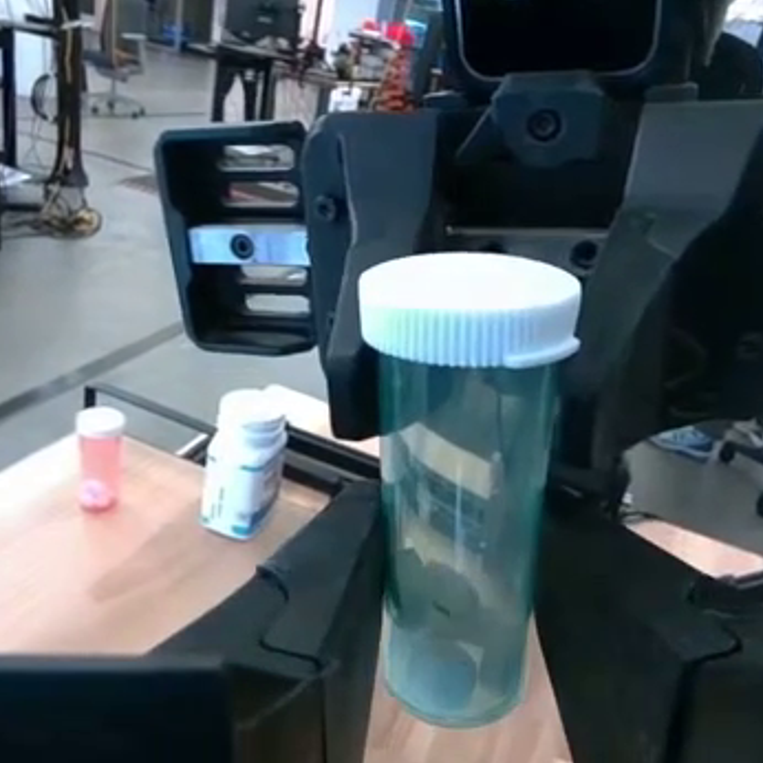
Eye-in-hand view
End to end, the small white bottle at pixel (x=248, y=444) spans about 90mm.
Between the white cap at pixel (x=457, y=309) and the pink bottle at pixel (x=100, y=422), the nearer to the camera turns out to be the white cap.
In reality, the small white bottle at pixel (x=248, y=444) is 43mm wide.
